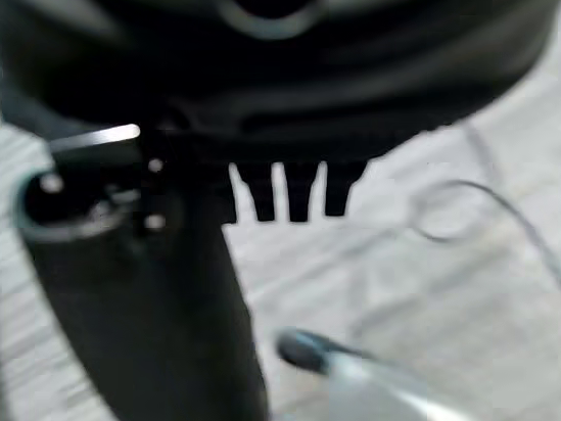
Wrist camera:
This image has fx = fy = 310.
Find the real distance, not the image one, between pixel [402, 215] and pixel [80, 331]. Give it in centimeters. No need to be exact.
=> 66
Compute the norm of the vector from pixel [227, 144] to pixel [72, 322]. Give it in centimeters. No need to be exact.
=> 5
quick check: pixel [213, 201] or pixel [402, 215] closer to cam?
=> pixel [213, 201]
Compute the depth of pixel [54, 343] in camera coordinates. Give it in centimeters. No need to be exact.
=> 85
Is the camera more than 10cm away from pixel [80, 331]? (Y/N)
=> N
Need depth of pixel [227, 144] from the camera. Give it in centimeters. No need to be exact.
=> 7
If I'm looking through this camera, how far away is pixel [541, 32]? Give it in centimeters. No need to be exact.
=> 6
How far apart, point to point, are pixel [213, 201] and pixel [54, 343]? Give it in centimeters. No need to be exact.
=> 103
